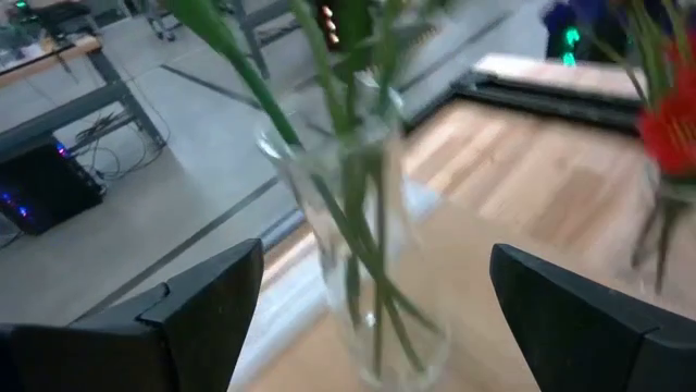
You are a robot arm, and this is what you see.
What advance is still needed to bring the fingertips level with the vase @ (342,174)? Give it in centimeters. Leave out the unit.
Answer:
0.5
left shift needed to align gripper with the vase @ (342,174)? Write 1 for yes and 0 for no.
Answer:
1
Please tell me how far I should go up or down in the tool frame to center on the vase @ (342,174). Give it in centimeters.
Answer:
up by 2.6
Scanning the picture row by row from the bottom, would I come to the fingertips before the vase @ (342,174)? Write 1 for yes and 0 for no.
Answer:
1
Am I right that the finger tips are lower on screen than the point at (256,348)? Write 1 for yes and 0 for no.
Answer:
0
